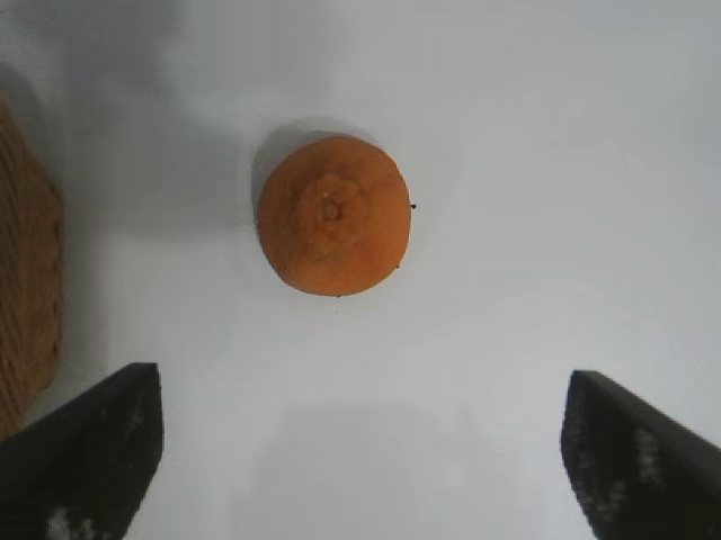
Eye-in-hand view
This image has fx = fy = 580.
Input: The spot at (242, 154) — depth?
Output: 34.4 cm.
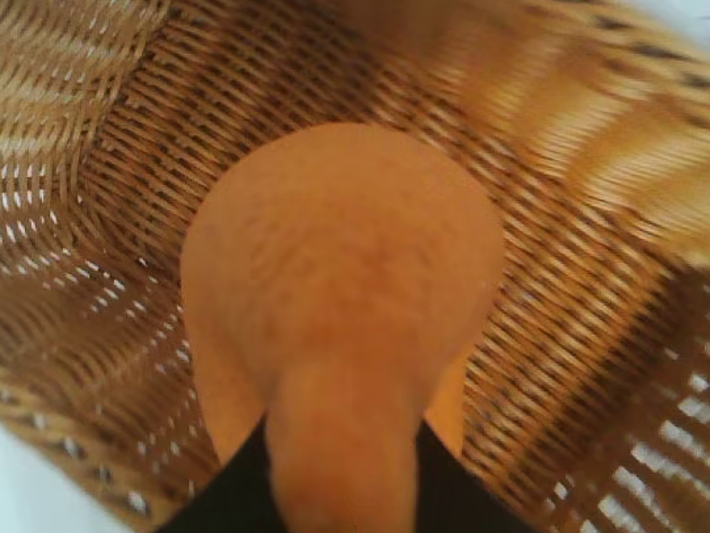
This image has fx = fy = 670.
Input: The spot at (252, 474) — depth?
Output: 8.4 cm.
